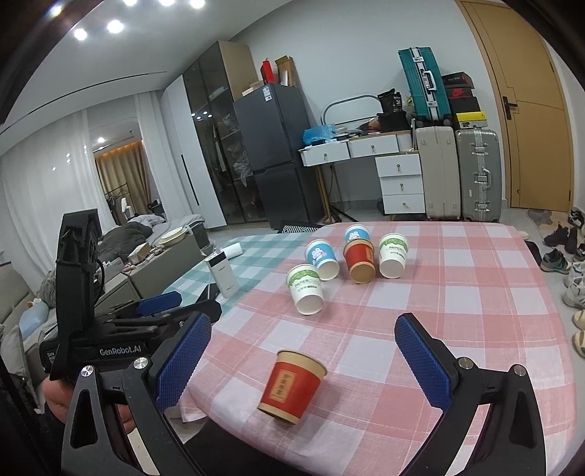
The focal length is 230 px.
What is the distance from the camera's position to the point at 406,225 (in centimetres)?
64.0

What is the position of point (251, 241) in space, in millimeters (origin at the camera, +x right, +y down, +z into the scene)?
(-259, -56, 1167)

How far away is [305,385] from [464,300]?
0.290 meters

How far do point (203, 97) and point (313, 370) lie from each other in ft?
10.724

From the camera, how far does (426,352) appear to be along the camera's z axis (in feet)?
0.248

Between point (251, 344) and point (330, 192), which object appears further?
point (330, 192)

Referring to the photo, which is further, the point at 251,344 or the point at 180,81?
the point at 180,81

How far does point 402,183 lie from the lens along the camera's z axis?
5.201 feet

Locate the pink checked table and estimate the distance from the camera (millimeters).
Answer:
(456, 329), 257 millimeters

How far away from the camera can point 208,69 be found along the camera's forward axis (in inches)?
77.77

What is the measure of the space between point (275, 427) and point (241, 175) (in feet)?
8.813

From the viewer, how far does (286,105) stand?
6.008 ft

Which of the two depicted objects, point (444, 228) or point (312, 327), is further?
point (444, 228)

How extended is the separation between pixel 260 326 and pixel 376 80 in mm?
2256

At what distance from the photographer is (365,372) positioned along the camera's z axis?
25.9 centimetres

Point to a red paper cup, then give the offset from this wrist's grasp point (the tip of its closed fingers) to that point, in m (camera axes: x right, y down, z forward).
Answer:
[292,384], offset (-0.010, 0.111, 0.090)

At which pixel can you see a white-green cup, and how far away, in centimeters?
[306,289], 39.4 centimeters

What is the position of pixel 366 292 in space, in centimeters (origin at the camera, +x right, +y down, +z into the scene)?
(12.7, 7.7, 41.0)

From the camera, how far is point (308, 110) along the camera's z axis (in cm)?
207.0

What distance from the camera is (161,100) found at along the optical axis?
254.1cm
